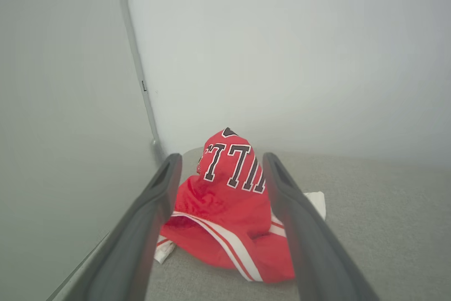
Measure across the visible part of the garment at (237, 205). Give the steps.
True size ~ 14.6 cm
Endpoints: (224, 267), (250, 145)
Apparent size = sqrt((250 - 224)**2 + (267 - 145)**2) = 125 px
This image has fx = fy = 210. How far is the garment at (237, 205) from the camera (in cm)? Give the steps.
Distance from the camera = focal length * true size / apparent size = 210 * 14.6 / 125 = 24.5 cm
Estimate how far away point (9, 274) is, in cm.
38.0
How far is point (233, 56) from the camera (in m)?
0.59
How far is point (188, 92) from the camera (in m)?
0.69
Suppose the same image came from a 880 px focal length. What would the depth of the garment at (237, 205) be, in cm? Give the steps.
Distance from the camera = focal length * true size / apparent size = 880 * 14.6 / 125 = 102.8 cm
